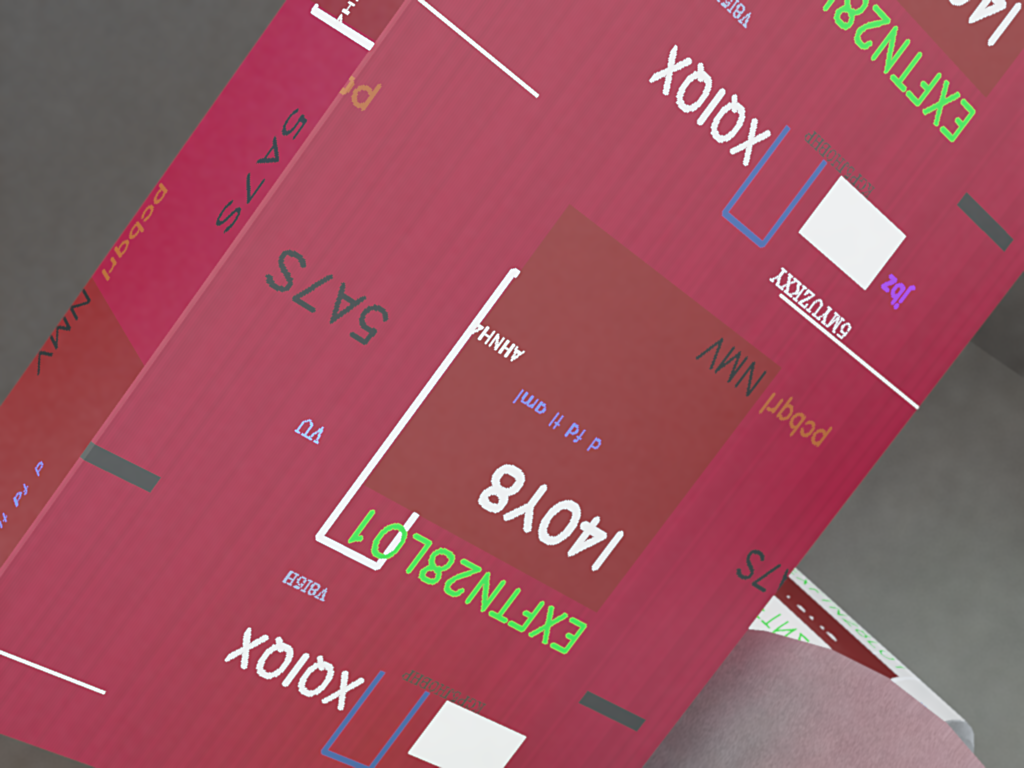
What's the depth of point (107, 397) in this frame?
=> Approximately 32.9 centimetres
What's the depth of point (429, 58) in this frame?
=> Approximately 32.1 centimetres
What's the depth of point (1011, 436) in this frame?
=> Approximately 69.9 centimetres
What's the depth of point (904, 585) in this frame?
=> Approximately 65.7 centimetres
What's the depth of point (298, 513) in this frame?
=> Approximately 35.3 centimetres
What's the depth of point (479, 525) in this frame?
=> Approximately 37.7 centimetres
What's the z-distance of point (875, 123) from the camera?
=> Approximately 38.0 centimetres
